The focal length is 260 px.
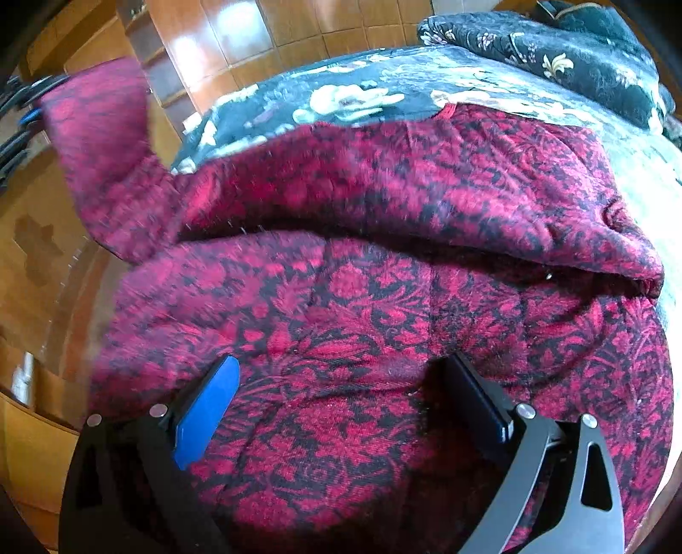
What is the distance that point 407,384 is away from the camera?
9.8 centimetres

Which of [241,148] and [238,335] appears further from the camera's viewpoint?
[241,148]

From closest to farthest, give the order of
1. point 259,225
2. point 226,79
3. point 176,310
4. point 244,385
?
1. point 244,385
2. point 176,310
3. point 259,225
4. point 226,79

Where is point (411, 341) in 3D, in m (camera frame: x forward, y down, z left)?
(0.108, 0.024, -0.031)

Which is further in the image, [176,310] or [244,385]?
[176,310]

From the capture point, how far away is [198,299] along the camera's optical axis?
0.429ft

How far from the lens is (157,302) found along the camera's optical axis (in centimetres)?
13.9

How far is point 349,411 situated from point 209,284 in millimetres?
101

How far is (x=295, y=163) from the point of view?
157 millimetres

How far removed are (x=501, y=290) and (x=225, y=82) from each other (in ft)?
7.046

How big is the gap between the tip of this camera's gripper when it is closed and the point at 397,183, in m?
0.097

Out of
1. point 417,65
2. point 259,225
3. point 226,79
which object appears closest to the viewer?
point 259,225

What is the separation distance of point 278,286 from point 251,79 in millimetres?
2085

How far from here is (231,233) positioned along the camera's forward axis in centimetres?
17.0

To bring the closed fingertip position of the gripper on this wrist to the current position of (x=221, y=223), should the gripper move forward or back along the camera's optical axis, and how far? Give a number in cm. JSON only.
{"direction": "forward", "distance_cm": 3.9}

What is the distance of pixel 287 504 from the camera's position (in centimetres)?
6.8

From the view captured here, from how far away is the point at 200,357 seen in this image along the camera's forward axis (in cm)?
11.1

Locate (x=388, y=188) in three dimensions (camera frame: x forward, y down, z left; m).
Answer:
(0.130, -0.051, -0.025)

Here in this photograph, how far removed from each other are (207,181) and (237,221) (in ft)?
0.171

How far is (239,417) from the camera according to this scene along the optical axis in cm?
9.4

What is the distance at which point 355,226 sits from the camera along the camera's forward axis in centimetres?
13.6

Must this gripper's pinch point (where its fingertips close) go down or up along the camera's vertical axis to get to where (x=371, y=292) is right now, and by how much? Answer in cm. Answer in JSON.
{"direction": "up", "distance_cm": 3.3}

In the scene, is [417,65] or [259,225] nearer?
[259,225]

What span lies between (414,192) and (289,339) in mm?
96

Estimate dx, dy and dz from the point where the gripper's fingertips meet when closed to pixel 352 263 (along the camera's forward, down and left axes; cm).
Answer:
(0.3, -4.7, -0.5)

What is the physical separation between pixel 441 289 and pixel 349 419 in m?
0.072

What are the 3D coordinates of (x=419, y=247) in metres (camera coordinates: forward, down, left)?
(0.132, -0.020, -0.041)
